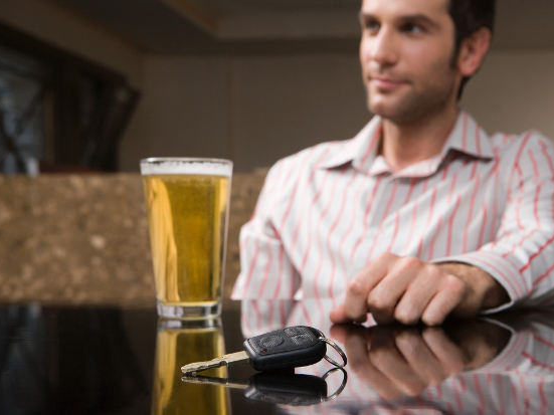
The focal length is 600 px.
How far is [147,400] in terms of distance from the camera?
31 centimetres

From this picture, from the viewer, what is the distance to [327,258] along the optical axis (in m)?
1.17

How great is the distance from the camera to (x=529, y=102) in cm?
677

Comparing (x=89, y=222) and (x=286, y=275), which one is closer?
(x=286, y=275)

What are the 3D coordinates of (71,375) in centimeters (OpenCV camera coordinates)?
(-13, 11, 38)

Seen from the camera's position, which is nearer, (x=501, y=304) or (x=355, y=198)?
(x=501, y=304)

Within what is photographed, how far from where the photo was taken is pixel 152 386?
0.34 metres

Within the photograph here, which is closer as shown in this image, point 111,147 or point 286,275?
point 286,275

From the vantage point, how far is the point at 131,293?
202 centimetres

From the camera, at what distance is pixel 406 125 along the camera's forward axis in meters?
1.26

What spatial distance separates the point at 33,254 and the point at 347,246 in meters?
1.34

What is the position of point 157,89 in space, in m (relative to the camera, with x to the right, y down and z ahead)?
(-1.39, -1.37, 7.02)

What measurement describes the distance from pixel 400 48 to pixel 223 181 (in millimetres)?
695

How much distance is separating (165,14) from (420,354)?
17.2ft

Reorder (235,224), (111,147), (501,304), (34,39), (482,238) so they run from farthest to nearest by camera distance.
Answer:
(111,147), (34,39), (235,224), (482,238), (501,304)

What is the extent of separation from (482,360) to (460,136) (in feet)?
2.69

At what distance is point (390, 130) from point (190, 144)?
597 centimetres

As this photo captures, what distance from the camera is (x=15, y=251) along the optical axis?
2065 millimetres

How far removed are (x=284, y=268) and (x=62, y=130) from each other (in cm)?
463

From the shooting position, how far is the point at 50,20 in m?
5.08

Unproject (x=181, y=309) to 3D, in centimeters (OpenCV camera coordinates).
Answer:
(-9, 10, 60)

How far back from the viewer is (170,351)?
455mm

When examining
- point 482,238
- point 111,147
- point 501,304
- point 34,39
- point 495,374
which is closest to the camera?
point 495,374
